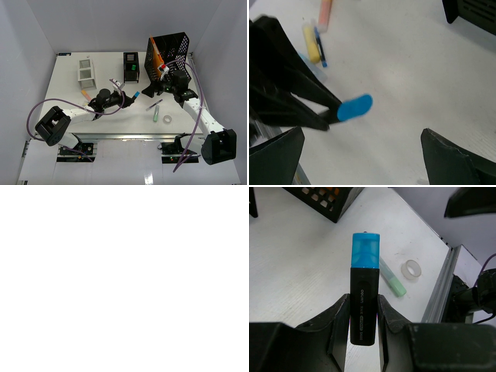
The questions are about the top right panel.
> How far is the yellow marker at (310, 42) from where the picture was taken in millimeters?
I'd say 481 mm.
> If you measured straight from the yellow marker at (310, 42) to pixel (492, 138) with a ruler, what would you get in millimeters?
It comes to 400 mm.
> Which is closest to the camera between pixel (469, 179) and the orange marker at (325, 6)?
Pixel (469, 179), it seems.
